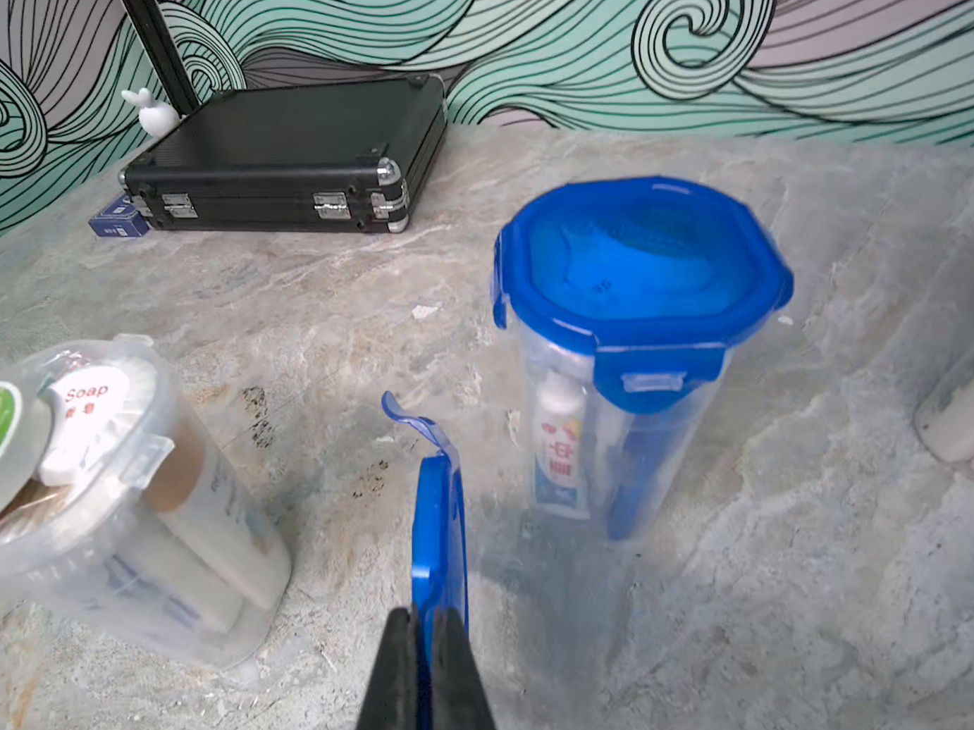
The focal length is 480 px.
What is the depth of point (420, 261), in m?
0.427
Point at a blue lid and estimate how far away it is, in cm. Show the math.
Pixel: (643, 272)
Opposite edges: (529, 204), (737, 343)
Apparent size = sqrt((737 - 529)^2 + (343 - 204)^2) = 250 px
True size: about 8.5 cm
Distance from the camera = focal length * true size / apparent size = 480 * 8.5 / 250 = 16.3 cm
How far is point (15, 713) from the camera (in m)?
0.231
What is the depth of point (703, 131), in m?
0.514
